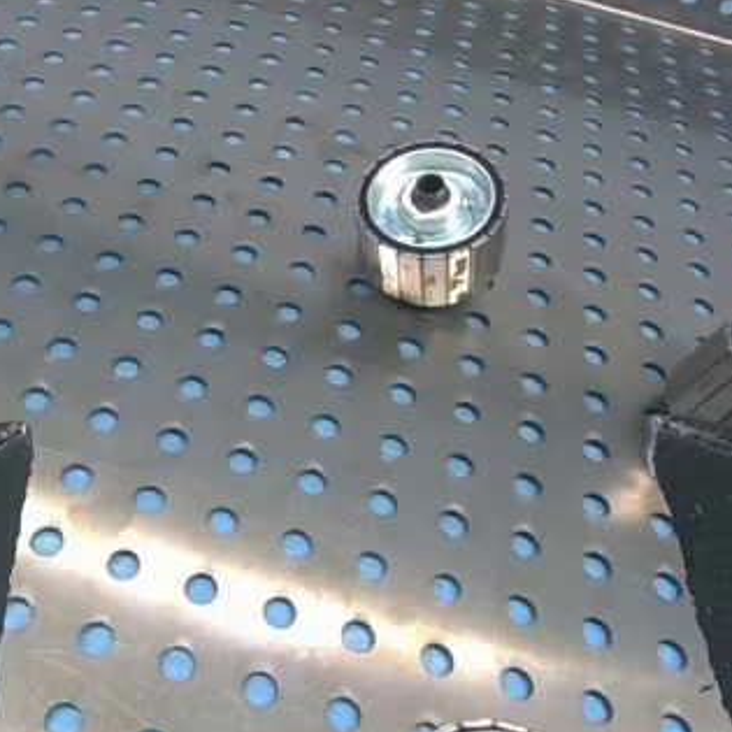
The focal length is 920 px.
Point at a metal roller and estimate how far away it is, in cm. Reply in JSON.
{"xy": [431, 201], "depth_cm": 22.9}
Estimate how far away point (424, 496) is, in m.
0.20
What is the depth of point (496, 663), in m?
0.18
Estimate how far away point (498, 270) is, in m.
0.26
